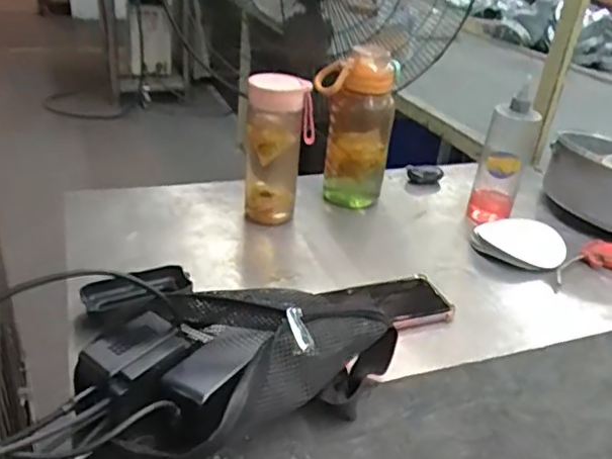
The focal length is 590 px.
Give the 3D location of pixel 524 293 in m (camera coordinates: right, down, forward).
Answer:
(0.273, 0.080, 0.733)

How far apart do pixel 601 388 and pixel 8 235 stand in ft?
3.408

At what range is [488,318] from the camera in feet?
2.206

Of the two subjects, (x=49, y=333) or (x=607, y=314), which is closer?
(x=607, y=314)

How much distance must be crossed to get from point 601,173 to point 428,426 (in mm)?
556

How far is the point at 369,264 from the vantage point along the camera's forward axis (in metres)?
0.749

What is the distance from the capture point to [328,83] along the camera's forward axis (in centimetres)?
83.3

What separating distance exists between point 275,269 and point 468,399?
0.930 feet

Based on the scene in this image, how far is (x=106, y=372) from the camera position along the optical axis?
0.435 m

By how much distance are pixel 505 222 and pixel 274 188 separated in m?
0.341

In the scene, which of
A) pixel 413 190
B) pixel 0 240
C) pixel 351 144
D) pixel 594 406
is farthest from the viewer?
pixel 0 240

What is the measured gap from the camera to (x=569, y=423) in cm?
53.0

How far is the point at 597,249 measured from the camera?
2.590 ft

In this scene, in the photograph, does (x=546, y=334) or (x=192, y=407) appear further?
(x=546, y=334)

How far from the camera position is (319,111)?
2.632ft

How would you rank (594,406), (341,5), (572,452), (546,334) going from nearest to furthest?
(572,452) < (594,406) < (546,334) < (341,5)

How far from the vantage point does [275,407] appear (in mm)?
453

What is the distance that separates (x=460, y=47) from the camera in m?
2.192

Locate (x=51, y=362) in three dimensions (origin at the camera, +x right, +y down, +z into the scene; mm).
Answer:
(-651, 339, 1494)

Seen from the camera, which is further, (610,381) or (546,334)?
(546,334)

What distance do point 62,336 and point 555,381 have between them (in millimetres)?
1209

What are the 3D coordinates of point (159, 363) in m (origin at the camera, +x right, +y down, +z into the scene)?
(-0.116, 0.106, 0.462)

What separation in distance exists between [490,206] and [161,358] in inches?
22.64
